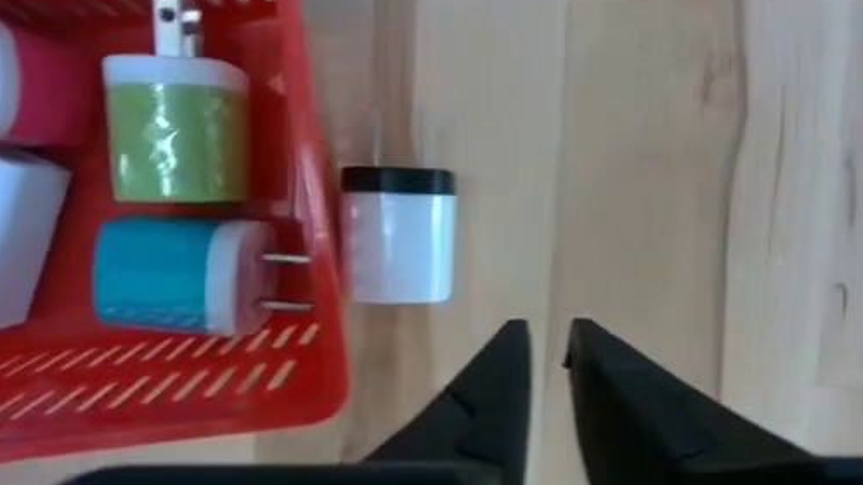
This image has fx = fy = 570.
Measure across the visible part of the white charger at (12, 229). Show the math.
True size: about 4.8 cm
Endpoints: (12, 149), (12, 324)
Size in the image = 324 - 149 = 175 px
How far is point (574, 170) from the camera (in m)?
0.174
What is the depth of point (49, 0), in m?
0.143
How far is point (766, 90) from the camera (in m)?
0.175
